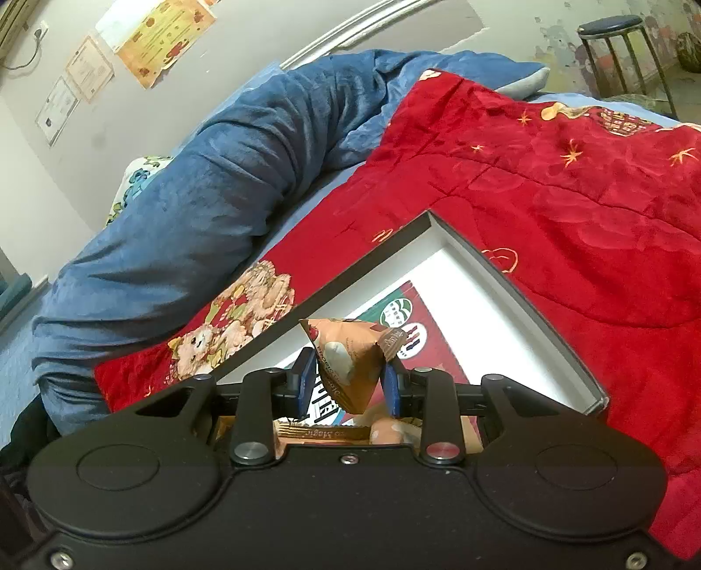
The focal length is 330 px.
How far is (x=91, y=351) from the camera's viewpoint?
535 mm

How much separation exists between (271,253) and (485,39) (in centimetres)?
108.7

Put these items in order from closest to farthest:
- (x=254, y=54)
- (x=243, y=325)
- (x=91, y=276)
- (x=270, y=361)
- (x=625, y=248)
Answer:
(x=625, y=248)
(x=270, y=361)
(x=243, y=325)
(x=91, y=276)
(x=254, y=54)

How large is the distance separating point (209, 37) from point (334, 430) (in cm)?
125.2

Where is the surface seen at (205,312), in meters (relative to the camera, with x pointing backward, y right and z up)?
(-0.589, -0.278, -0.070)

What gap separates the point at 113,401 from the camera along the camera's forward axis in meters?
0.521

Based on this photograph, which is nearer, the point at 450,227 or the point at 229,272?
the point at 450,227

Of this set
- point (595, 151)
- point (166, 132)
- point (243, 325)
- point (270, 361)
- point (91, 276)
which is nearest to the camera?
point (595, 151)

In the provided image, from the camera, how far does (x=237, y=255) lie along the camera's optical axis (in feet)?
2.202

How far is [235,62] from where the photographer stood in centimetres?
91.7

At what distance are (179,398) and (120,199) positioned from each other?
127.3 centimetres

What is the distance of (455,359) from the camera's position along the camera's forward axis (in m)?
0.196

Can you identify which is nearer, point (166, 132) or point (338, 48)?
point (338, 48)

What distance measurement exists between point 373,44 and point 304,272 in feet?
3.027

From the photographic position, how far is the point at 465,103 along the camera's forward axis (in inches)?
17.62

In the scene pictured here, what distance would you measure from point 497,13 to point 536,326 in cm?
129.4

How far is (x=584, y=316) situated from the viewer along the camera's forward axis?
0.517 ft

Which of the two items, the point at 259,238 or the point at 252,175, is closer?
the point at 252,175

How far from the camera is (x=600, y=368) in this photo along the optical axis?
0.428 feet

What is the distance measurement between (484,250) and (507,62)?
47.5 centimetres

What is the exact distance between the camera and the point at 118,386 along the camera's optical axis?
0.533 metres

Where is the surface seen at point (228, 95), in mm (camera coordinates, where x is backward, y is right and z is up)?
(-977, -427, 642)

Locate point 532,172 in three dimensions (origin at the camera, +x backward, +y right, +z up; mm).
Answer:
(-274, 181, 102)
